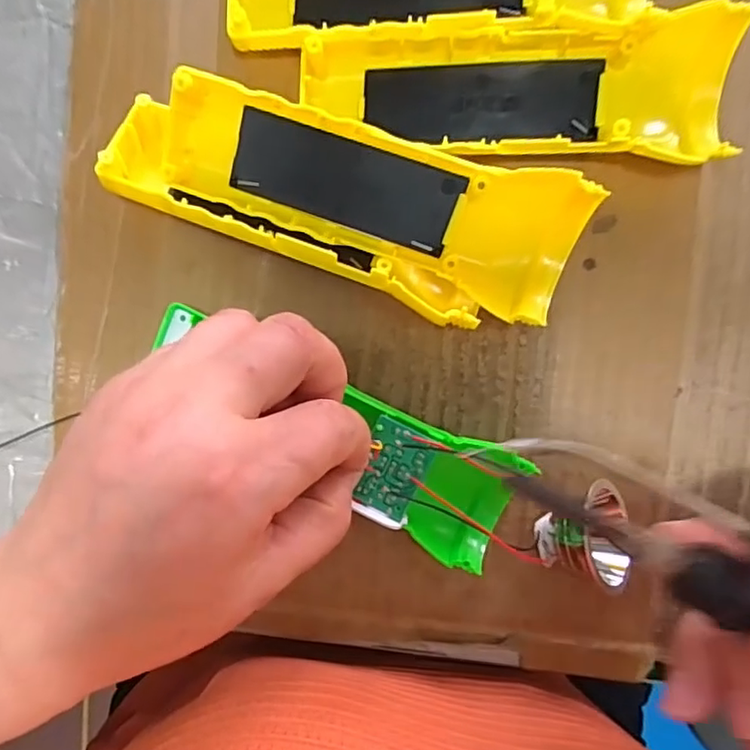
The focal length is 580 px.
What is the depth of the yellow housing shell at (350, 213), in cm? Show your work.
Opposite edges: (110, 139), (566, 262)
True size ≈ 18.8 cm
Apparent size = √((566 − 110)² + (262 − 139)²) = 472 px
Distance from the camera = focal length × true size / apparent size = 580 × 18.8 / 472 = 23.1 cm
